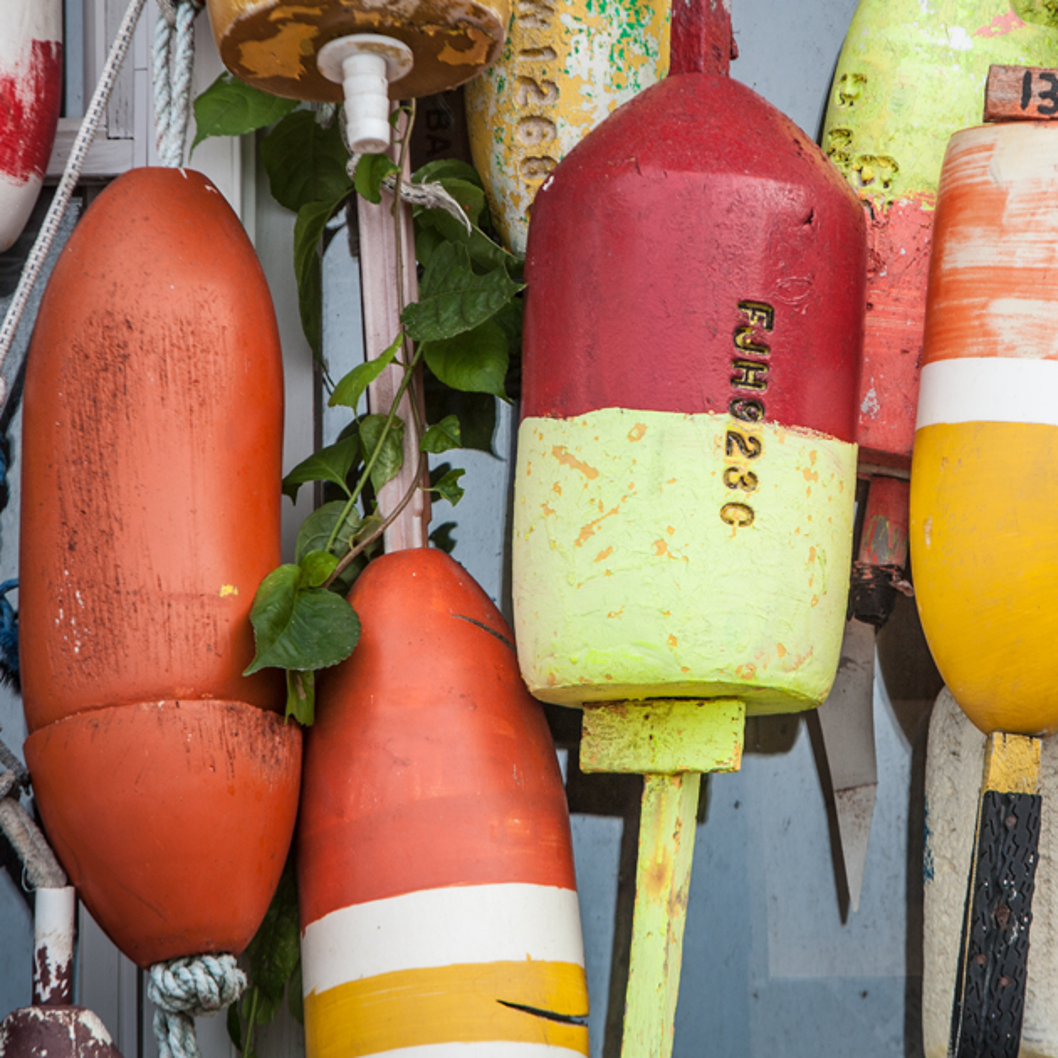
Input: Let me know the depth of the green vine. Use feet.
Output: 4.2 feet
